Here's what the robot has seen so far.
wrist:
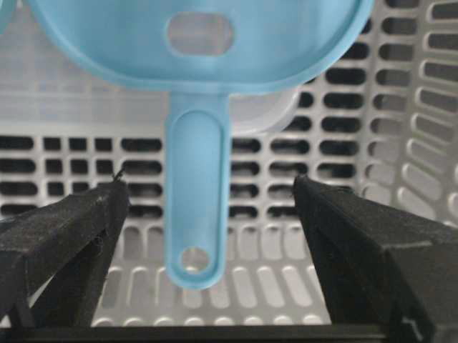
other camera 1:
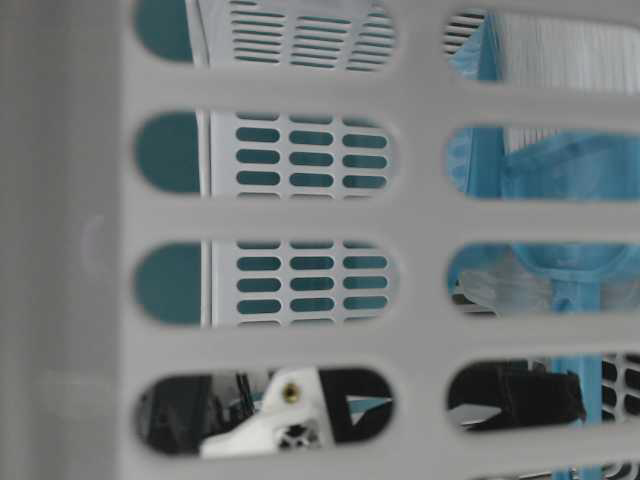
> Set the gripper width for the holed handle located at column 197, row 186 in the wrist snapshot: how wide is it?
25 millimeters.
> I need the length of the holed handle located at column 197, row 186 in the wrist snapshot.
79 millimeters.
